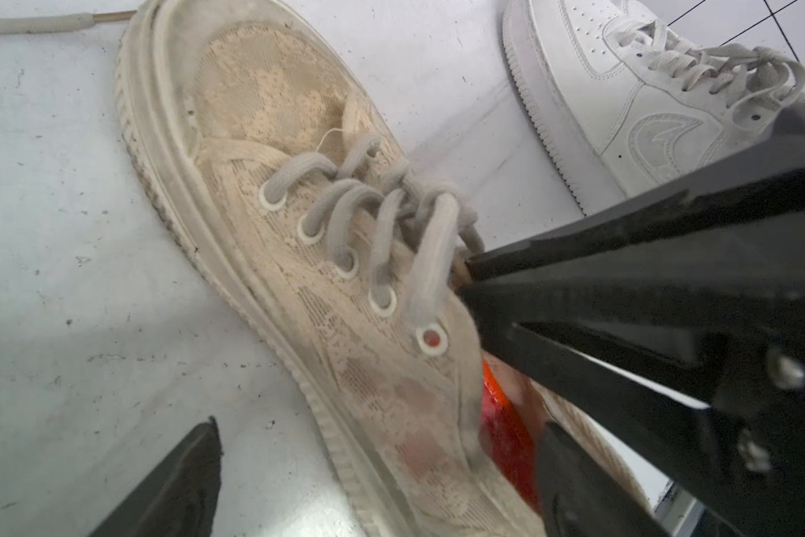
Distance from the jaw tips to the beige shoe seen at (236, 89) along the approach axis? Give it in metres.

~0.080 metres.

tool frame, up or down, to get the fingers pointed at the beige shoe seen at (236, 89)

Up.

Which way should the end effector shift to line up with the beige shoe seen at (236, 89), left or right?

Left.

